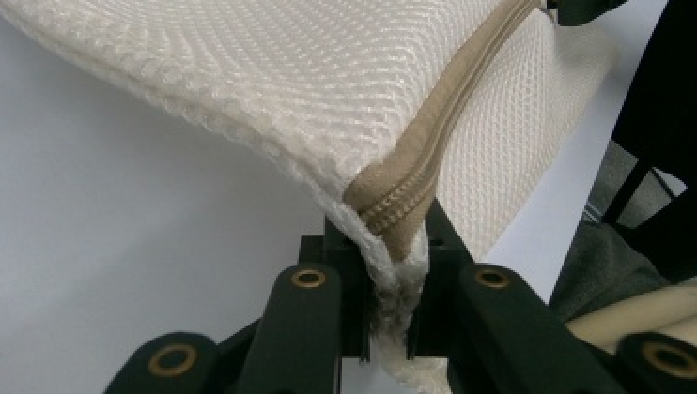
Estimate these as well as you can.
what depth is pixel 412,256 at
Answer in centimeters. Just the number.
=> 8
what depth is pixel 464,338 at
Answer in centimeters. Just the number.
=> 7
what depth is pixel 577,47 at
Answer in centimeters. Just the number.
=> 23
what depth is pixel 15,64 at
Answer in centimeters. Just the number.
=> 13
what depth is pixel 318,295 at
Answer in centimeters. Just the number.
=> 7
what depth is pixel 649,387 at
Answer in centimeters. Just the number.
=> 5
